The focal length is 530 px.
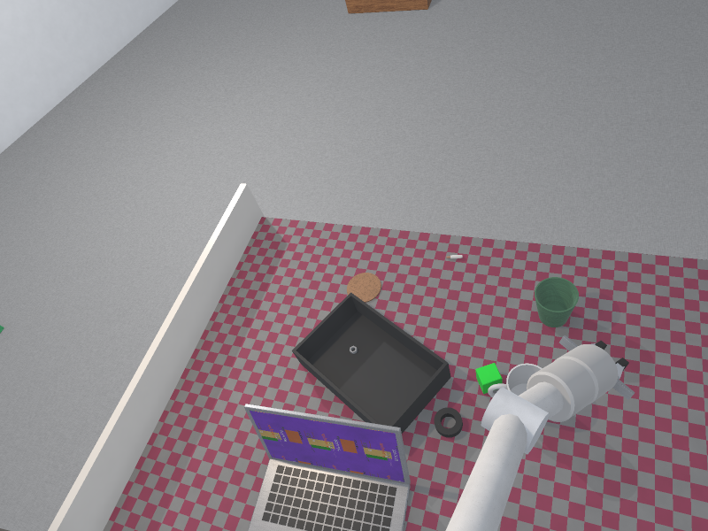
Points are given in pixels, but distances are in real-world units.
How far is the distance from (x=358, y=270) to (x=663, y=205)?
1391 mm

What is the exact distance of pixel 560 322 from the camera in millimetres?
1162

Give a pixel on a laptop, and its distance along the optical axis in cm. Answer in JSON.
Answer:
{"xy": [329, 473], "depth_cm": 109.8}

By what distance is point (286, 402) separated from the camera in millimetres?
1230

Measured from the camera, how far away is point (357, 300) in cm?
126.0

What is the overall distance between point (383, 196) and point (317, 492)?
1.575 m

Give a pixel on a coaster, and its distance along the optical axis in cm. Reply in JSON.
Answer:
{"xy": [365, 286], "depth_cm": 136.7}

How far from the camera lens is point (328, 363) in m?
1.261

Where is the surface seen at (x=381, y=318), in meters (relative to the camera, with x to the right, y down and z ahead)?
(0.065, 0.122, 1.217)

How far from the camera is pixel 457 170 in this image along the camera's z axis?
2423mm

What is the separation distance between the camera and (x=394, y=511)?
40.45 inches

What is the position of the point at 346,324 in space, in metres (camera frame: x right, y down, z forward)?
(-0.019, 0.147, 1.314)

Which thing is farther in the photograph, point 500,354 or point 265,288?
point 265,288

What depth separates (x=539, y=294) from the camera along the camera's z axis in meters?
1.177

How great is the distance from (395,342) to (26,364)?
6.226 feet

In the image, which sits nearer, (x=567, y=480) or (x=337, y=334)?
(x=567, y=480)

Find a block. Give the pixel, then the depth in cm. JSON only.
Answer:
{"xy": [488, 377], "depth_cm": 110.3}

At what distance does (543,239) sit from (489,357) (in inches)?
42.07

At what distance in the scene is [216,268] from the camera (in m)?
1.425

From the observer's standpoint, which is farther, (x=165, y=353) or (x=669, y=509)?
(x=165, y=353)
